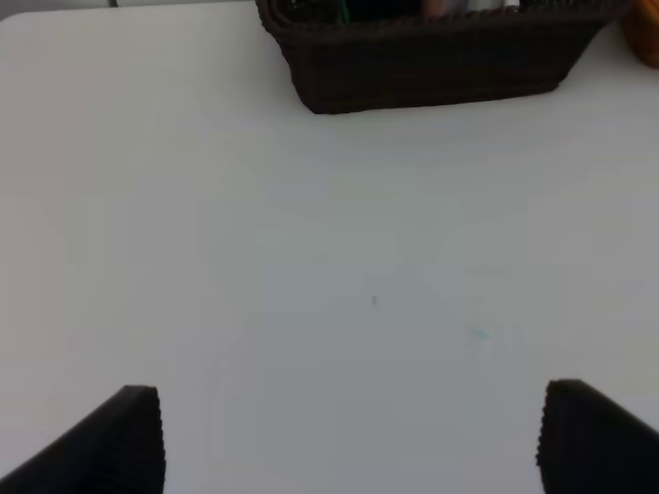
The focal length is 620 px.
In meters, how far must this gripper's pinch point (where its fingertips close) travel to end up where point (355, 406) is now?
0.28

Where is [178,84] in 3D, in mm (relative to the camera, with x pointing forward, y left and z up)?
(566, 141, 150)

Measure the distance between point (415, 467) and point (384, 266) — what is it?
0.477 feet

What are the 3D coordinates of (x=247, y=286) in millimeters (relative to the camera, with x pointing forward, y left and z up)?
(449, 63, -25)

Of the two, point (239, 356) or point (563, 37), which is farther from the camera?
point (563, 37)

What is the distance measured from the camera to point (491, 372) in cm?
41.5

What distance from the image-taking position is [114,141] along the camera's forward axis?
52.7 centimetres

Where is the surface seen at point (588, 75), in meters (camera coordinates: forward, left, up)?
(0.581, -0.233, 0.162)

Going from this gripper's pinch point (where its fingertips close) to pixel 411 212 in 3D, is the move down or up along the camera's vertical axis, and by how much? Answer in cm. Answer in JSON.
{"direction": "up", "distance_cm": 6.1}

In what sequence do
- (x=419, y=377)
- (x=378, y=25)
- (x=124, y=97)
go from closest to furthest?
(x=419, y=377) → (x=378, y=25) → (x=124, y=97)

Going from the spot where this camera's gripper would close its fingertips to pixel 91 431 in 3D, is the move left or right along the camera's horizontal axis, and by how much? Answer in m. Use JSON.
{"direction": "left", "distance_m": 0.042}

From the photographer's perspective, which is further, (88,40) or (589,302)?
(88,40)

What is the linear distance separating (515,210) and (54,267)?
34.9 cm

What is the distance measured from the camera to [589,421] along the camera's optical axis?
4.02 inches

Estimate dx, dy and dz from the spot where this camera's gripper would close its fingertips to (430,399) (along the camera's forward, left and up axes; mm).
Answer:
(280, -58, -66)

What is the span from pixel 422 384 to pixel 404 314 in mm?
52

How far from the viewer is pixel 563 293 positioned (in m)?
0.45

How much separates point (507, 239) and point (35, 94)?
0.42m

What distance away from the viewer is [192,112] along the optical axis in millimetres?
547

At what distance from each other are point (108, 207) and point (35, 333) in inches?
4.43

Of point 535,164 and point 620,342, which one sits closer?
point 620,342

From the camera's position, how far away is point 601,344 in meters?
0.43

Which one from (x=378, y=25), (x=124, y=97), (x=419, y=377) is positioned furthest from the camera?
(x=124, y=97)

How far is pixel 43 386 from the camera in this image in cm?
40.5

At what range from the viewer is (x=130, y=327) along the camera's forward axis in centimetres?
42.9

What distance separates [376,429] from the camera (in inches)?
15.43

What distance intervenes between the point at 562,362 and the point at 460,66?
0.818ft
